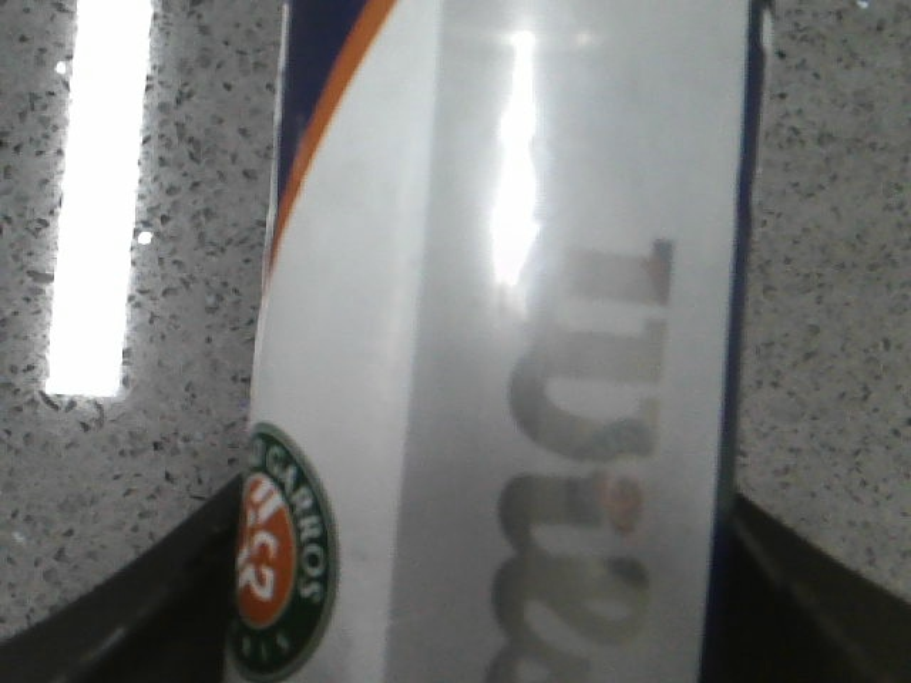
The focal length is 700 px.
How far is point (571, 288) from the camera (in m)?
0.080
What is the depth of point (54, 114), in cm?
13.7
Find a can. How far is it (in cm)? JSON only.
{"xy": [511, 356], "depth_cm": 7.9}
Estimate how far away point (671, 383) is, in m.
0.085
